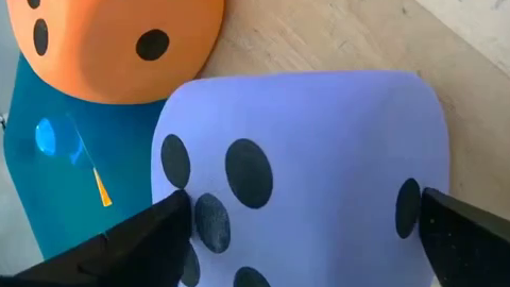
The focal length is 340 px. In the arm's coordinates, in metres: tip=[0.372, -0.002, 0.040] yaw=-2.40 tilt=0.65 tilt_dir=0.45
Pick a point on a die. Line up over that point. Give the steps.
Die: pixel (301, 196)
Where the gripper would land: (303, 203)
Error right in the image ≈ 0.016 m
Error up in the image ≈ 0.013 m
Image right, in the arm's axes = (cos(yaw), sin(yaw)) = (cos(-2.40), sin(-2.40)) = (-0.737, -0.675)
Image up, in the arm's axes = (-sin(yaw), cos(yaw)) = (0.675, -0.737)
Move = error right × image right + error up × image up = 0.016 × (-0.737, -0.675) + 0.013 × (0.675, -0.737) = (-0.003, -0.020) m
Goal = tip + move = (0.372, -0.002) + (-0.003, -0.020) = (0.369, -0.022) m
Length of the move = √((-0.003)² + (-0.020)²) = 0.02022 m
Lined up before moving (within 0.02 m)? 0.02022 ≥ 0.02, so no
